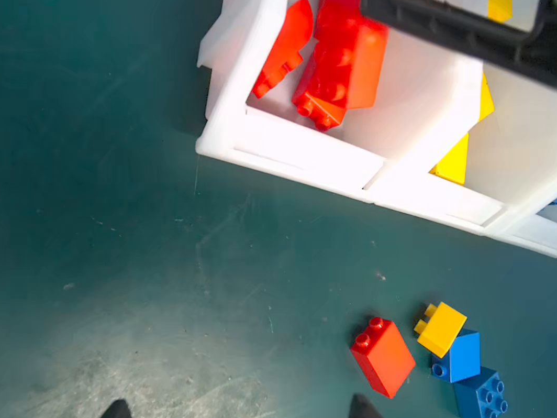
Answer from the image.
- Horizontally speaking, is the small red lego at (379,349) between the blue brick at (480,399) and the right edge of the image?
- no
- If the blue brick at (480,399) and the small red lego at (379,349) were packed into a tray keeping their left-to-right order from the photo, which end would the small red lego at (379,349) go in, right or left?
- left
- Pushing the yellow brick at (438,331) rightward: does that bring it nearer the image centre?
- no
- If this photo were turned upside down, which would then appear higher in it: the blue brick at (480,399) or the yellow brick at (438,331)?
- the blue brick
